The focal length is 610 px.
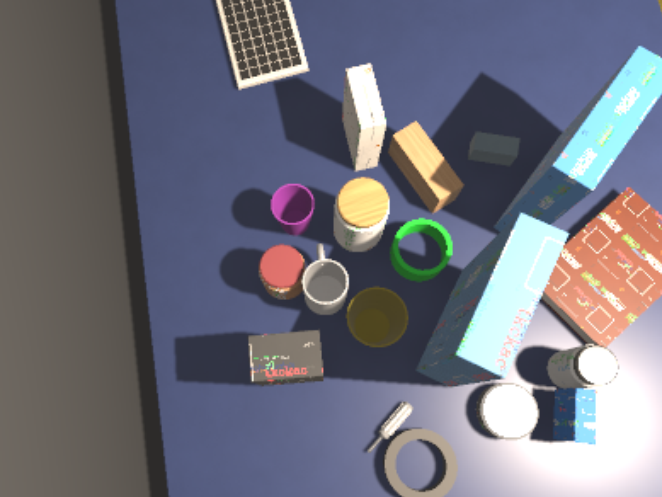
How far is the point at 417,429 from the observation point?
93.5 cm

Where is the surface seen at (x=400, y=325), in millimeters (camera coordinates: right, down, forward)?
(103, 117, 921)

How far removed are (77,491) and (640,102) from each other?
83.9 cm

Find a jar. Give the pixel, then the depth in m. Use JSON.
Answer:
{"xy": [359, 213], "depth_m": 0.895}

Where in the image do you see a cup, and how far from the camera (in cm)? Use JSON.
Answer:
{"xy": [376, 317], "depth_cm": 99.9}

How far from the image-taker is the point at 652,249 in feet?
3.300

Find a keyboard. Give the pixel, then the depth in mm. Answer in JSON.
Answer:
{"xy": [254, 9], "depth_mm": 1130}

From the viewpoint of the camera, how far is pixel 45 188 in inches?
30.00

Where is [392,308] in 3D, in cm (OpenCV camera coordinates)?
(9.4, 9.5, 95.5)

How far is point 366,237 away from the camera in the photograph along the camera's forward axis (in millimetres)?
941

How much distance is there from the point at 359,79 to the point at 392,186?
0.206 meters

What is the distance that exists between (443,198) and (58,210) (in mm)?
574

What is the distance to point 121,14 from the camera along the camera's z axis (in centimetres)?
114.3

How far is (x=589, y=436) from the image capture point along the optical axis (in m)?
0.882

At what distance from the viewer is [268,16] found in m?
1.127

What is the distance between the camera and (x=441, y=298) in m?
1.012
